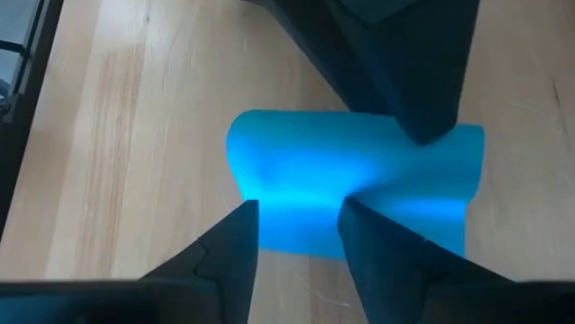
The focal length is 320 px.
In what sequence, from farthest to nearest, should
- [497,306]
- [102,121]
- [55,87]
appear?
[55,87] > [102,121] > [497,306]

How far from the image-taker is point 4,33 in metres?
0.230

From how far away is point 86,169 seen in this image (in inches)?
7.07

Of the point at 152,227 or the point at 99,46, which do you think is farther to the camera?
the point at 99,46

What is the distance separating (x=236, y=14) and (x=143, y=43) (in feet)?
0.208

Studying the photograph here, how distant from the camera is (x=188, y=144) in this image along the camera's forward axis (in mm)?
160

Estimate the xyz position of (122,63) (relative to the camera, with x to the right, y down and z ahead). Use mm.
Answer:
(-104, -61, 194)

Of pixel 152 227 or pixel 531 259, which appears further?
pixel 152 227

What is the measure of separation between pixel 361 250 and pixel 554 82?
10.2cm

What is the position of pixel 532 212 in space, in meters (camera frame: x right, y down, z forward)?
(0.085, 0.018, 0.112)

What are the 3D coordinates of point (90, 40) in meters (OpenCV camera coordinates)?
(-0.135, -0.083, 0.210)

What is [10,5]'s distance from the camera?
0.240 metres

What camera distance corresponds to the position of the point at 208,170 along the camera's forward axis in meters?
0.152

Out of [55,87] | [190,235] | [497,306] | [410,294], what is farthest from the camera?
[55,87]

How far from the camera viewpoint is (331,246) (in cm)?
12.9

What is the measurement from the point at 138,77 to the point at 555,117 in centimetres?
20.1

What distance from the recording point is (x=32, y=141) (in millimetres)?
203

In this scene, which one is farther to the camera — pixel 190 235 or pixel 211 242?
pixel 190 235

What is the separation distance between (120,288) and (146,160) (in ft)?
0.472

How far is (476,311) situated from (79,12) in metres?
0.282

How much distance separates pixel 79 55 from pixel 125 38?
40 mm

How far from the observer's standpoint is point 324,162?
0.118 meters

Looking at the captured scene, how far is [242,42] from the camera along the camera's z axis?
0.168 metres
